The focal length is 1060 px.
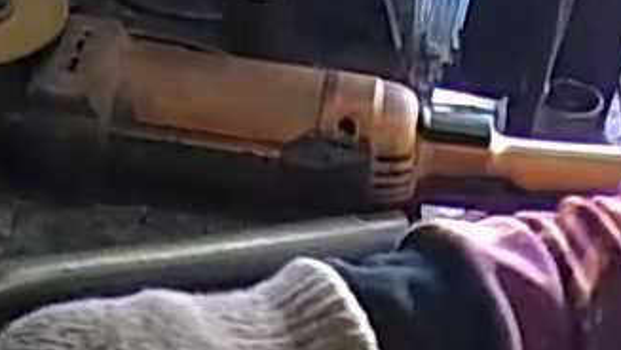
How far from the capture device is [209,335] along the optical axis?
0.274 m

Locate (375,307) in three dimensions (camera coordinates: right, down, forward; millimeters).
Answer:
(17, 36, 288)

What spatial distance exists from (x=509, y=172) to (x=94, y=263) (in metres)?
0.206

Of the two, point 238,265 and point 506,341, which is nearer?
point 506,341

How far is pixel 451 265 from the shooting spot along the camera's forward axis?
0.299 meters

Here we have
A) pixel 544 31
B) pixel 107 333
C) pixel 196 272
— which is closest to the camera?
pixel 107 333

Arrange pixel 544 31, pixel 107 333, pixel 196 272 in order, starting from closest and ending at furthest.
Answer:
pixel 107 333
pixel 196 272
pixel 544 31

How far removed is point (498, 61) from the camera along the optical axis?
152.9cm

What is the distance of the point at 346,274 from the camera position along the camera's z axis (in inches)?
11.61

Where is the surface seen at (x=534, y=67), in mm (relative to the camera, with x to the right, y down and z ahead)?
(321, -154, 1521)

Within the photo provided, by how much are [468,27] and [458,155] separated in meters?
1.015

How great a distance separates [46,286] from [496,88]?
1.161 metres

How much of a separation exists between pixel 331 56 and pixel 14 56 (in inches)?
8.59

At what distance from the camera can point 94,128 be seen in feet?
1.645

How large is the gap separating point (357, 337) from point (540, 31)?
4.190 feet

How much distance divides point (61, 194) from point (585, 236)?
30.9 cm

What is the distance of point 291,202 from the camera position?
20.96 inches

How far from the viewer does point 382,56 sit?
0.629 meters

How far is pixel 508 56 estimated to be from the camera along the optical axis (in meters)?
1.529

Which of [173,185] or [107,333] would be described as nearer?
[107,333]

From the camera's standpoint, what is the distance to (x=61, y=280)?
0.472 m

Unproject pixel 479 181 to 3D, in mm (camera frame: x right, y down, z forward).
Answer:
(83, 3, 526)

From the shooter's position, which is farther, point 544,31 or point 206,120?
point 544,31
